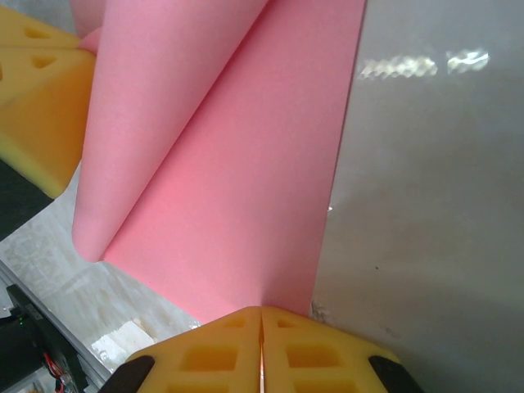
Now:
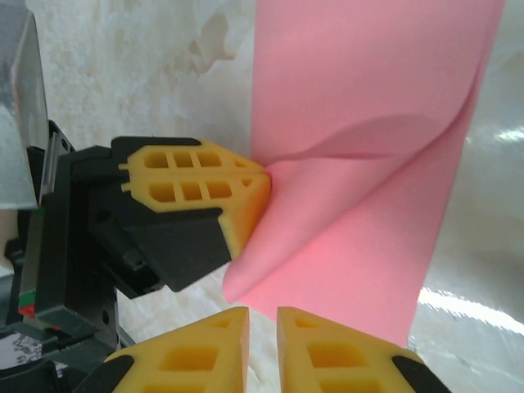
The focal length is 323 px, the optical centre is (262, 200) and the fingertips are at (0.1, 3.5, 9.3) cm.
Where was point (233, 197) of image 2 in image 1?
[6, 83]
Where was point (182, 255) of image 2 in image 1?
out of view
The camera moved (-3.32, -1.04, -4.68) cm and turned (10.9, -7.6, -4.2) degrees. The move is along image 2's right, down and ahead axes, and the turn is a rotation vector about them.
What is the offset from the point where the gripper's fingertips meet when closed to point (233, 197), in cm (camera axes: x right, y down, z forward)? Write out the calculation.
In image 1: (6, 83)
Lens distortion: small
Corrected for the turn = (6, 83) rotated by (-10.9, 7.6, 4.2) degrees = (85, 141)
Parallax in x = 85 - 233 = -148 px
Pixels from centre = 85 - 262 = -177 px
Depth = (focal length · move right - pixels from centre · move ahead) / parallax = (323 · (-3.32) - (-177) · (-4.68)) / (-148) = (-1072.36 - 828.36) / (-148) = -1900.72 / (-148) = 12.8 cm
Right of the camera = (x - centre x) · depth / focal length = (233 - 262) · 12.8 / 323 = -1.1 cm
Down from the camera = (y - centre y) · depth / focal length = (197 - 200) · 12.8 / 323 = -0.1 cm
Offset = (right, down, depth) - fingertips = (-1.1, -0.1, 12.8) - (0.1, 3.5, 9.3) = (-1.2, -3.6, 3.5) cm
Between the fingers? no
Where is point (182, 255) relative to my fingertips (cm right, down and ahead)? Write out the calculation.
In image 1: out of view, so can't triangulate
Depth by eye ≈ 12.0 cm
Right of the camera = (x - centre x) · depth / focal length = (182 - 262) · 12.0 / 323 = -3.0 cm
Down from the camera = (y - centre y) · depth / focal length = (255 - 200) · 12.0 / 323 = 2.0 cm
Offset = (right, down, depth) - fingertips = (-3.0, 2.0, 12.0) - (0.1, 3.5, 9.3) = (-3.1, -1.5, 2.7) cm
Between the fingers? no
